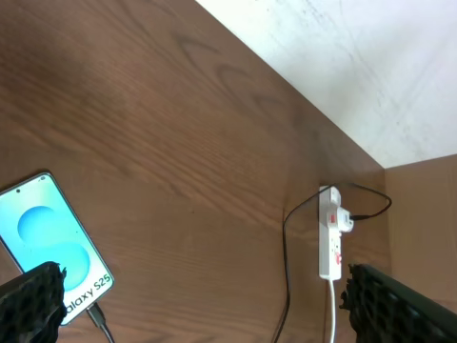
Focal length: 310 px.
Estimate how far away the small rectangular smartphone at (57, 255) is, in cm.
31.9
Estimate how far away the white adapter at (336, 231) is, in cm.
68.5
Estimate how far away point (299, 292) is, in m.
0.596
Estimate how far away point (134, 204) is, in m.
0.392
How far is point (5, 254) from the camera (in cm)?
29.0
